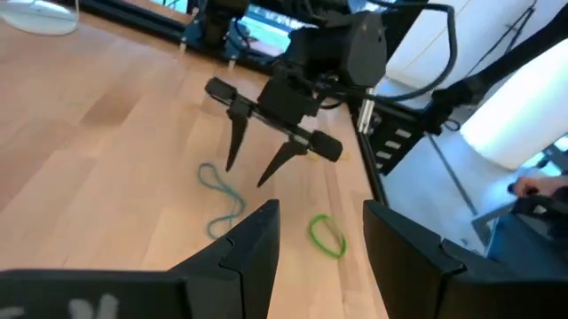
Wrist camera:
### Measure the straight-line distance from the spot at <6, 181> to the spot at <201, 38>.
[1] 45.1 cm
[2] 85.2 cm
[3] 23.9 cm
[1] 45.1 cm

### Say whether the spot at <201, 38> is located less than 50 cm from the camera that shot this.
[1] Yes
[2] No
[2] No

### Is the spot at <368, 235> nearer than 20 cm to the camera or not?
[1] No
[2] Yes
[2] Yes

